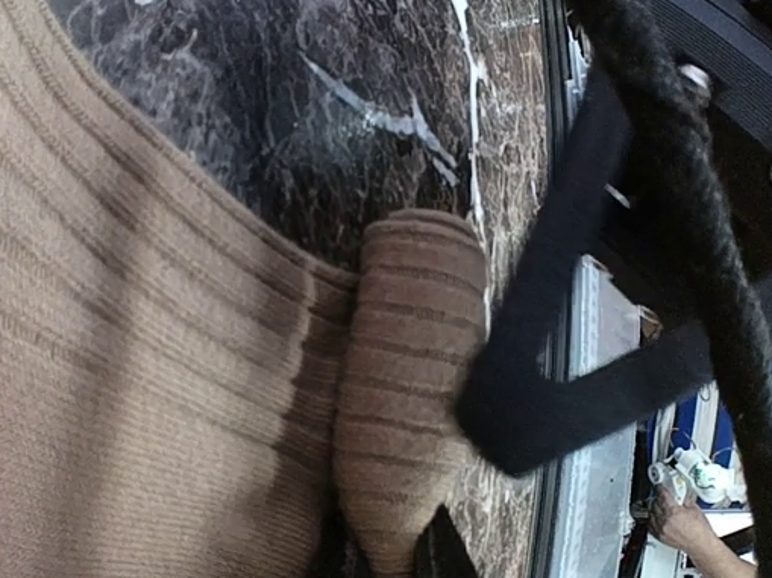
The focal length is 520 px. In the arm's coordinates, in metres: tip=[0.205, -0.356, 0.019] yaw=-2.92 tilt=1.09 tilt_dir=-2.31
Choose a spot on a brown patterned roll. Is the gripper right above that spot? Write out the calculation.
Brown patterned roll: pixel (401, 452)
Where the gripper would land: (359, 514)
Offset right in the picture ≈ -0.013 m (measured in the arm's xy plane; from this camera angle, the point appears right of the landing spot)
Offset up in the picture ≈ 0.019 m
Picture right, in the arm's axes = (cos(yaw), sin(yaw)) = (cos(-2.92), sin(-2.92)) = (-0.976, -0.220)
Picture up, in the arm's axes = (-sin(yaw), cos(yaw)) = (0.220, -0.976)
Move = offset right × picture right + offset up × picture up = -0.013 × (-0.976, -0.220) + 0.019 × (0.220, -0.976) = (0.017, -0.016) m
Goal = tip + move = (0.205, -0.356) + (0.017, -0.016) = (0.222, -0.372) m
Length of the move = √(0.017² + (-0.016)²) = 0.023 m
Lined up (within 0.02 m)? 0.023 ≥ 0.02, so no
